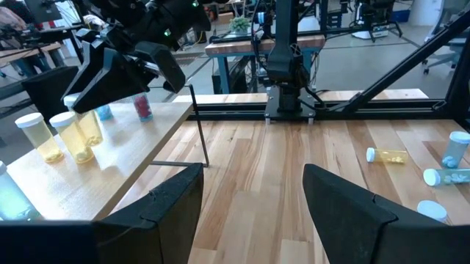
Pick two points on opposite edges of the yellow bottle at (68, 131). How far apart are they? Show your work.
Physical span ≈ 6.4 cm
Opposite edges: (60, 113), (82, 162)
Apparent span = √((82 - 60)² + (162 - 113)²) = 54 px
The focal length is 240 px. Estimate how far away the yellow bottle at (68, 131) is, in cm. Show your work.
Distance = focal length × physical span / apparent span = 240 × 6.4 / 54 = 28.4 cm
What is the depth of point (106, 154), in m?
0.306
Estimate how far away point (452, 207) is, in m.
0.340
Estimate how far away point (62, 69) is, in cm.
275.3
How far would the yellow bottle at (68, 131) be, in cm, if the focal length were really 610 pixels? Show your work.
Distance = focal length × physical span / apparent span = 610 × 6.4 / 54 = 72.3 cm
